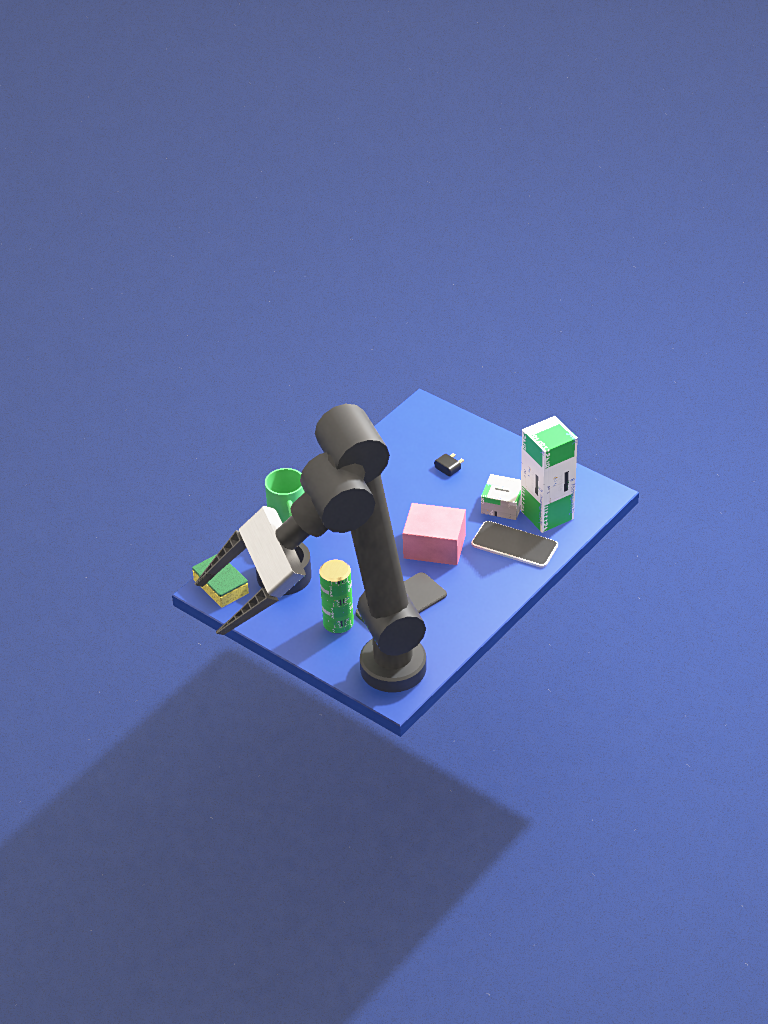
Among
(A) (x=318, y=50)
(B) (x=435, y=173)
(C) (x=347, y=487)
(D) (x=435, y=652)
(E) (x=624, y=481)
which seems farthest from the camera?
(A) (x=318, y=50)

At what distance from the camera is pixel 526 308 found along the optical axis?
208.45 inches

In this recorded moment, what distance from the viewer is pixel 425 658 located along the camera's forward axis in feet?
11.32

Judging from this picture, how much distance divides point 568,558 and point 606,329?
1665mm

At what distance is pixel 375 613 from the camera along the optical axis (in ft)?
10.98

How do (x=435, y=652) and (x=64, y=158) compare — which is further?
(x=64, y=158)

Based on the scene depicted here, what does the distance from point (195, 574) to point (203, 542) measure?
41.63 inches

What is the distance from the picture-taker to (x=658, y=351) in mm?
5147

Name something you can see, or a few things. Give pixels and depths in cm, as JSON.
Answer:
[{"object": "can", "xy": [336, 596], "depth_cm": 347.8}]

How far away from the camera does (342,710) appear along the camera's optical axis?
14.089ft

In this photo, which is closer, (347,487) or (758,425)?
(347,487)

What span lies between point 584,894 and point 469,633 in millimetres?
696

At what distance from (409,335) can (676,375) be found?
2.246 feet

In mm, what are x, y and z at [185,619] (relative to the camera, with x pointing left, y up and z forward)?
(436, -236, 4504)

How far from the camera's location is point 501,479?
3761 millimetres

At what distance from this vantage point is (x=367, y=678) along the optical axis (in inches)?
135.51

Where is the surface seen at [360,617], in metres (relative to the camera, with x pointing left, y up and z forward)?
(0.041, -0.183, 3.562)

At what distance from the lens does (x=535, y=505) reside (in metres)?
3.70
